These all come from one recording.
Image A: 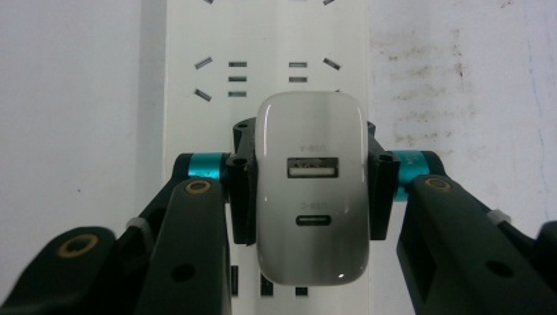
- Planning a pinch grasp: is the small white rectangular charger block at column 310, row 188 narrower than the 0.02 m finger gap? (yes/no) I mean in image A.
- No.
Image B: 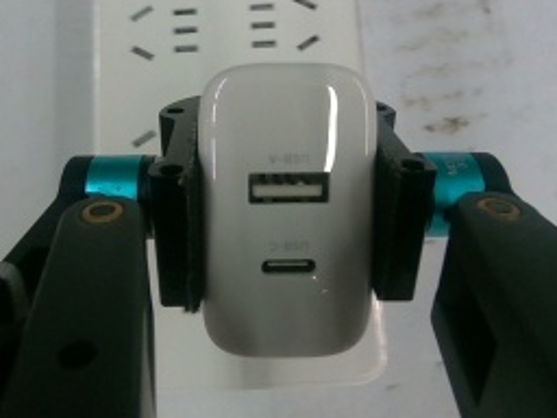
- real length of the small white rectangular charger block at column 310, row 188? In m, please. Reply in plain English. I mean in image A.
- Based on the photo, the length of the small white rectangular charger block at column 310, row 188 is estimated at 0.060 m.
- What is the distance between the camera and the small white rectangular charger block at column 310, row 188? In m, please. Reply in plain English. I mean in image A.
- Along the camera's viewing axis, the small white rectangular charger block at column 310, row 188 is 0.088 m out.
